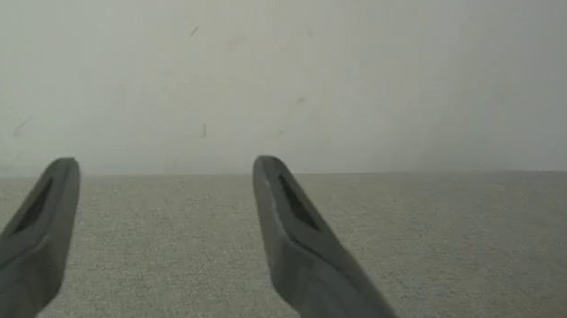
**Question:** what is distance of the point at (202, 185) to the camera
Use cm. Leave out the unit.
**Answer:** 36.6

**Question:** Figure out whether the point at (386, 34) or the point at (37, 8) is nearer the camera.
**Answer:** point at (37, 8)

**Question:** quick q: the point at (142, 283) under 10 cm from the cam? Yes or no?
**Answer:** No.

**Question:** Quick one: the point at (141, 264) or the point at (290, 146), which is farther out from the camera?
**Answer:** point at (290, 146)

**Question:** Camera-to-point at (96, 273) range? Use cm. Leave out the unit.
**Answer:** 26.4

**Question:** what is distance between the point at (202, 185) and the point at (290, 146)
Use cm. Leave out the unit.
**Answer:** 25.4

